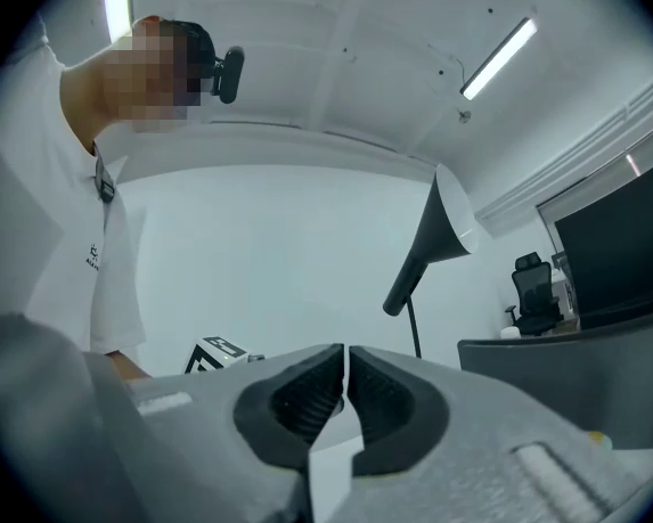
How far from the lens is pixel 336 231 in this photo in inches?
53.23

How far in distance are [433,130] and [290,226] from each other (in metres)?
2.76

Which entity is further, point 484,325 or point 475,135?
point 475,135

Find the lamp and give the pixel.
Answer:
[437,248]

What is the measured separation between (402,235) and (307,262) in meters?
0.96

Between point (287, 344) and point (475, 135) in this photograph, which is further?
point (475, 135)

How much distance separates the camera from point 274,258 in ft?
3.79

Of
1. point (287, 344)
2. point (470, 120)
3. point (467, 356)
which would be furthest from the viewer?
point (470, 120)

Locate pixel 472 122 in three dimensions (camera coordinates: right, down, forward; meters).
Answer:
(2.261, -2.239, 1.709)

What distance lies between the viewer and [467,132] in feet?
6.25

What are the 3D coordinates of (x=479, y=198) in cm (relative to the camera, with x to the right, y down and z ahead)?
(260.6, -109.5, 221.6)

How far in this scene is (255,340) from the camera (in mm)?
960

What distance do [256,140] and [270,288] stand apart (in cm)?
181.4

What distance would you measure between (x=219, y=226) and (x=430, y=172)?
3.07m

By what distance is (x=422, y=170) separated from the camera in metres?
2.36

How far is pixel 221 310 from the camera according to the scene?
3.159 feet

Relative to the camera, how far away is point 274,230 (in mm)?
1218

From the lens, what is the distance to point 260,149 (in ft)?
5.64
